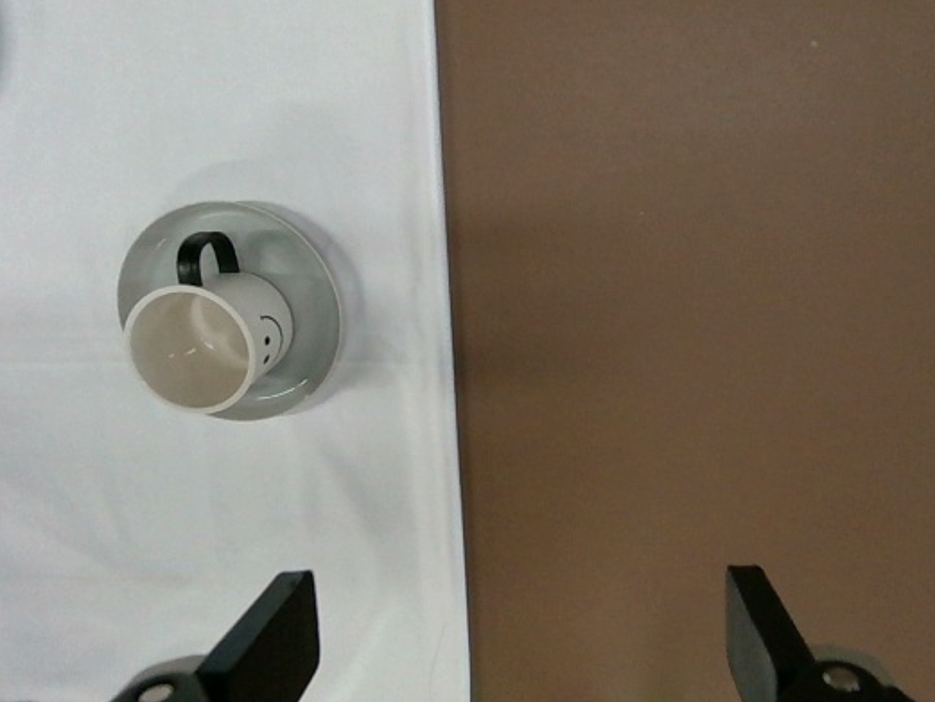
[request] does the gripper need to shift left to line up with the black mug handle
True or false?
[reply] true
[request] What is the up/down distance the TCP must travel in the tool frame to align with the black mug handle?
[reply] up: 77 mm
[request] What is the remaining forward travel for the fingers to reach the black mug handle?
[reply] 350 mm
